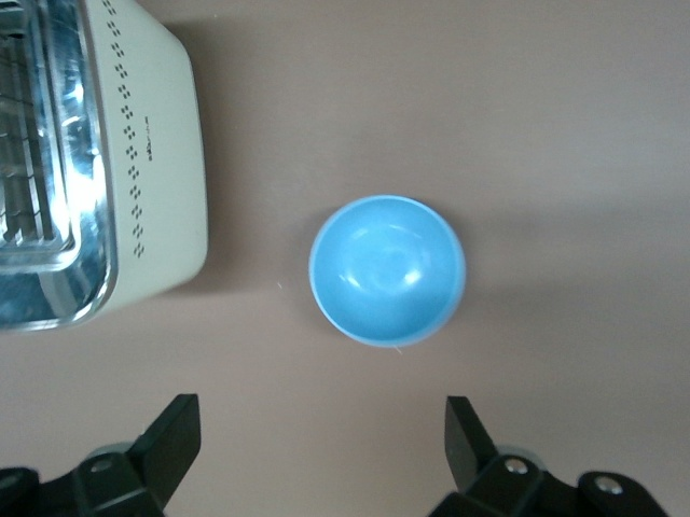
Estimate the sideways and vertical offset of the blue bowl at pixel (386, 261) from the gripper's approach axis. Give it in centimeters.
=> 4.7 cm to the right, 4.3 cm up
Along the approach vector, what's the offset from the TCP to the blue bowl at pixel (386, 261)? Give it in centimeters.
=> approximately 24.4 cm
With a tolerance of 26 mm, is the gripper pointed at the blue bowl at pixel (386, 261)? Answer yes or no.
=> no
